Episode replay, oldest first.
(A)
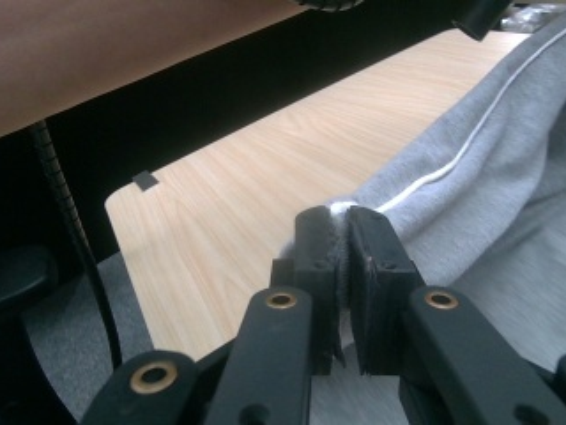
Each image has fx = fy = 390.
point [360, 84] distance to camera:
530 millimetres
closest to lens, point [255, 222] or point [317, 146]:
point [255, 222]
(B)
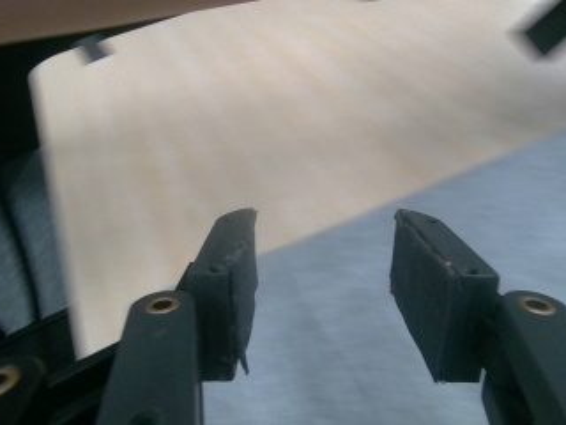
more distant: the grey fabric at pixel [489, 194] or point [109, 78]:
point [109, 78]
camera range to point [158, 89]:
292 millimetres
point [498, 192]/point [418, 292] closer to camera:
point [418, 292]
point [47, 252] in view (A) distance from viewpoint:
384 millimetres
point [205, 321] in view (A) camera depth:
279 millimetres
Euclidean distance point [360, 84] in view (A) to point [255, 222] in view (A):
290 millimetres
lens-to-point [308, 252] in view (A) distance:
86 millimetres
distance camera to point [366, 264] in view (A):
79 millimetres
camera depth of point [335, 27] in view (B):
323 millimetres
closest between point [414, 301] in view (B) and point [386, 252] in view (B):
point [414, 301] in view (B)
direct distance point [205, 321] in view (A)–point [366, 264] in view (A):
223 millimetres
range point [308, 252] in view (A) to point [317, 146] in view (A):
353 millimetres
